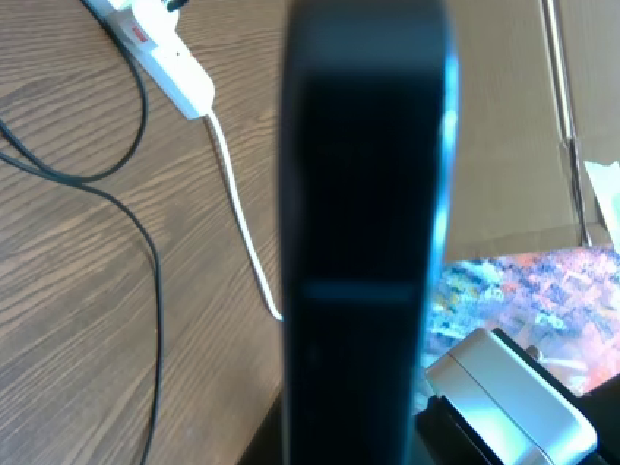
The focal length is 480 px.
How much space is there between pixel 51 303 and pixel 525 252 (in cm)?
87.2

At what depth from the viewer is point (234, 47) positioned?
71.8cm

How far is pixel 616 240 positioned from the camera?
2.962ft

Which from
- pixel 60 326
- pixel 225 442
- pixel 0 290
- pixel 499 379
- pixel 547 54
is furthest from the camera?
pixel 547 54

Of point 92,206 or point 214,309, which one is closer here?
point 92,206

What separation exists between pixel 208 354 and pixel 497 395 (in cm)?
47.4

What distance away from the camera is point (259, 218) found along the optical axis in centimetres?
70.6

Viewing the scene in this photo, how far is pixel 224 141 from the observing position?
642 millimetres

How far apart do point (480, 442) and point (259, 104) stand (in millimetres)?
688

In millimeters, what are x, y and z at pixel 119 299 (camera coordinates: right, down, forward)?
(-184, 64, 460)

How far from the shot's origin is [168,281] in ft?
1.715

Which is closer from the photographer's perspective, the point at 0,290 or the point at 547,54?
the point at 0,290

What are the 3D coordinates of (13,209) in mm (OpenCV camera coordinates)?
(-238, -18, 383)

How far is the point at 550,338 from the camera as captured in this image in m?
1.057

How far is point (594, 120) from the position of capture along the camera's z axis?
0.824 meters

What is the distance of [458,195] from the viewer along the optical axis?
95.7 centimetres

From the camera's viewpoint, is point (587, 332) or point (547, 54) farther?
point (587, 332)

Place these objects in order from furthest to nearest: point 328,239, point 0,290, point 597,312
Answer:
point 597,312
point 0,290
point 328,239

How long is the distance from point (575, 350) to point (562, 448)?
1.095m

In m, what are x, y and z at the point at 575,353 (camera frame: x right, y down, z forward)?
(0.597, 0.271, 1.053)

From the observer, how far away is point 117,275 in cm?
46.4

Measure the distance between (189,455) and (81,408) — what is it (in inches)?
5.91

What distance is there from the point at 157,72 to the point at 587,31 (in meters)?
0.687
